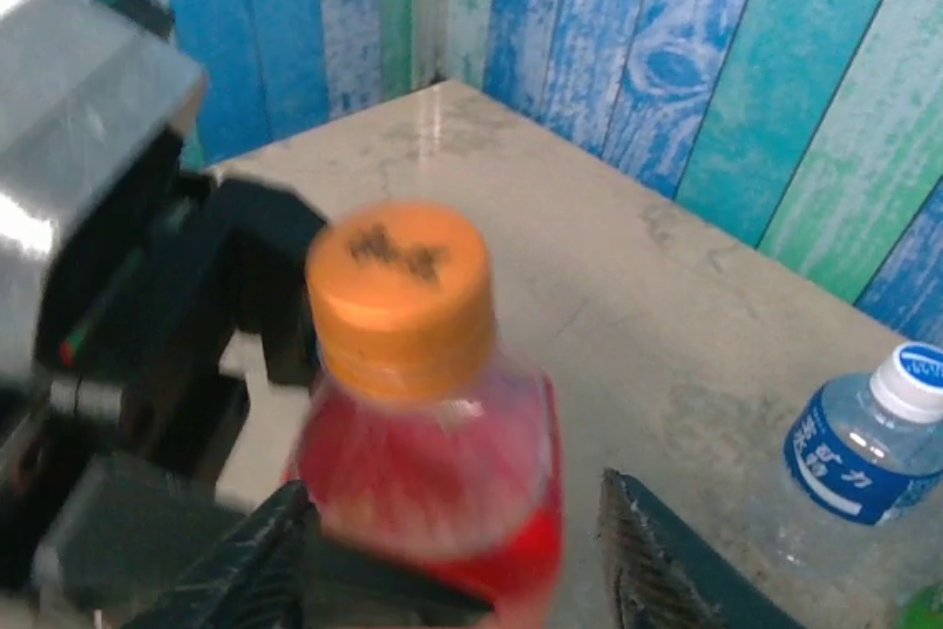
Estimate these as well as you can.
Question: If the orange cap at (x=402, y=269) is dragged toward the blue-and-white cap at (x=918, y=384), which side of the orange cap at (x=402, y=269) trails, left or right?
(A) left
(B) right
Answer: (A)

Question: To slide the blue-and-white cap at (x=918, y=384) to the nearest side edge of the photo, which way should it move, right or left?
(A) left
(B) right
Answer: (B)

Question: Suppose the photo is turned upside down. Does the orange cap at (x=402, y=269) end up nearer the top than the blue-and-white cap at (x=918, y=384)?
(A) yes
(B) no
Answer: (B)

Question: If the photo is revealed on screen with a downward wipe, which of the blue-and-white cap at (x=918, y=384) or the orange cap at (x=402, y=269) shows up first?
(A) the orange cap
(B) the blue-and-white cap
Answer: (A)

Question: Suppose a cable pulls the orange cap at (x=402, y=269) and the blue-and-white cap at (x=918, y=384) toward the lens at the same speed. Does the orange cap at (x=402, y=269) arrive first?
(A) no
(B) yes
Answer: (B)

